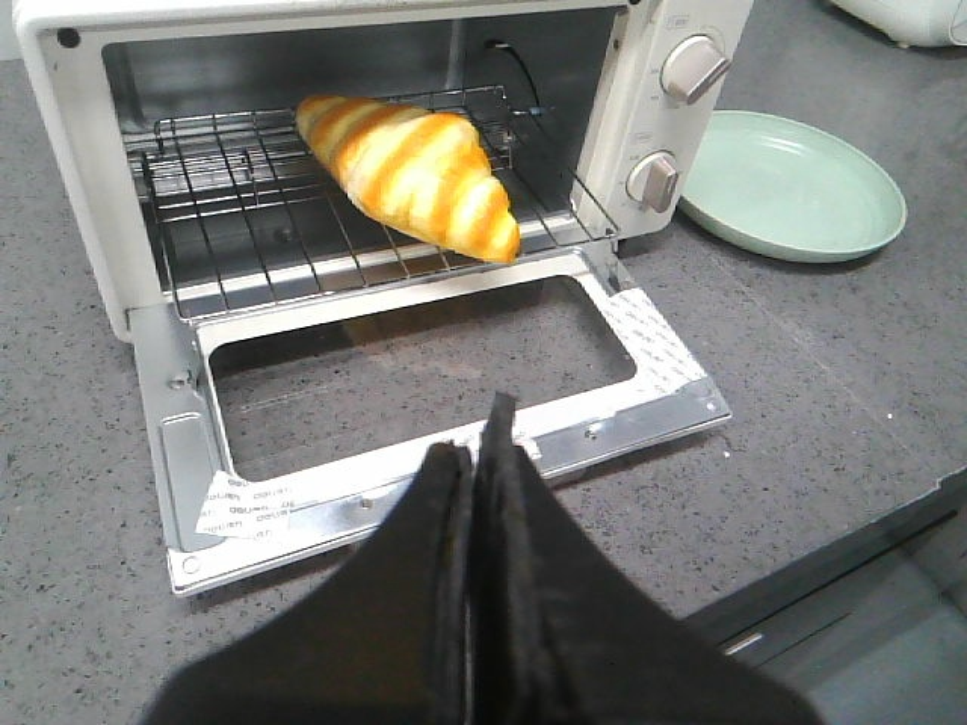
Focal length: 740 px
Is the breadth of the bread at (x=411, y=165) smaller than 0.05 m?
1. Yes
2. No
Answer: 2
